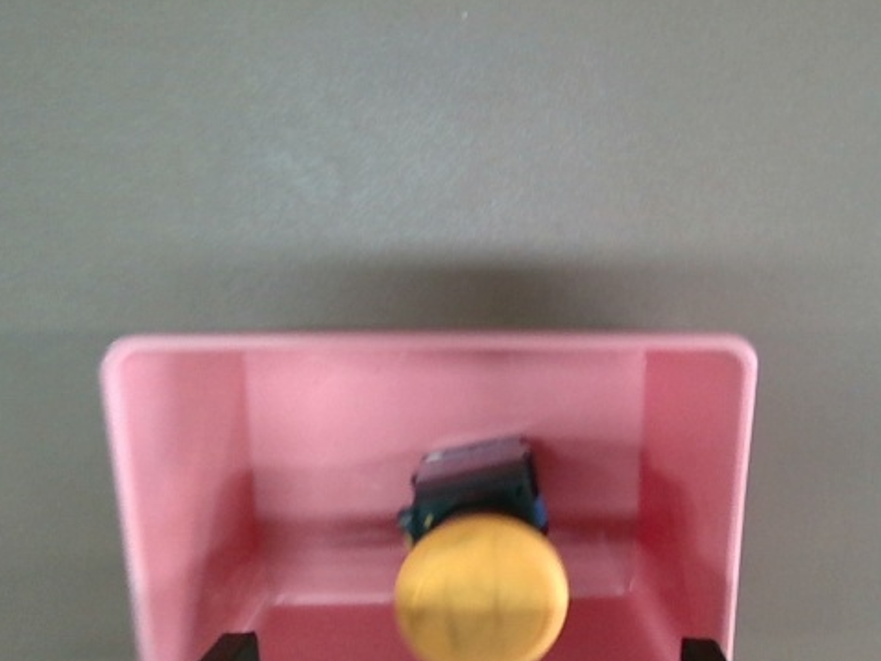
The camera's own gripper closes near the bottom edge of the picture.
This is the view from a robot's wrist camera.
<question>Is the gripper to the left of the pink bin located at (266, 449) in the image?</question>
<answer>Nope.</answer>
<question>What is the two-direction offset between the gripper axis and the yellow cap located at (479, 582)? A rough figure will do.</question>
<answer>I'd say 0 centimetres to the right and 2 centimetres up.</answer>
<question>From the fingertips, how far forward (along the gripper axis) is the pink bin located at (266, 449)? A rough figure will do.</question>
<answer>About 7 centimetres along the axis.</answer>
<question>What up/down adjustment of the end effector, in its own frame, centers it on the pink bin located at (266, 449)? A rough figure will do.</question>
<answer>Estimate: 4 centimetres up.</answer>
